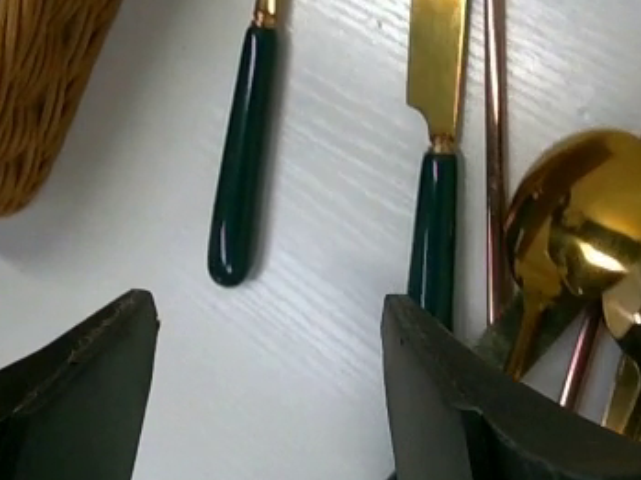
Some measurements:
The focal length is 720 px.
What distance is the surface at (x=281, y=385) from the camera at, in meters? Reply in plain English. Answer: The camera sees the surface at (x=281, y=385) at a depth of 0.241 m.
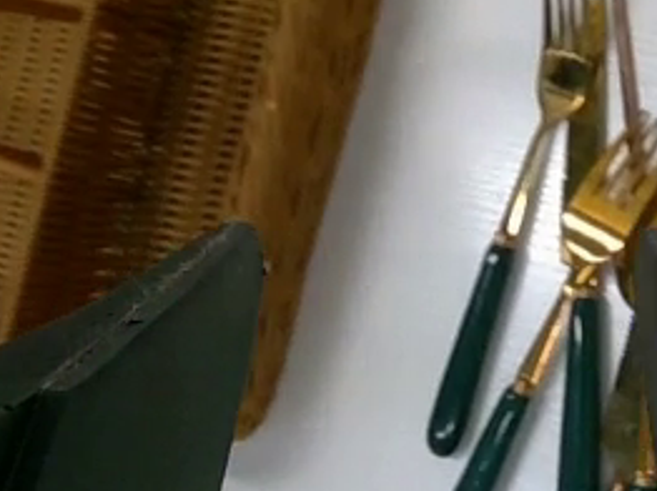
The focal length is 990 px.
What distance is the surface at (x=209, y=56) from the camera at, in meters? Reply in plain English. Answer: The camera sees the surface at (x=209, y=56) at a depth of 0.485 m.
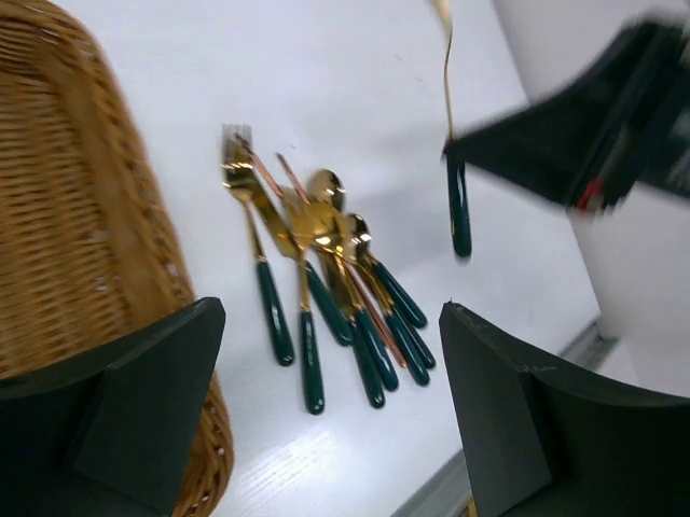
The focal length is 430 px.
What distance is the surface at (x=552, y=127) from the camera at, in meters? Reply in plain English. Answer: The camera sees the surface at (x=552, y=127) at a depth of 0.237 m.
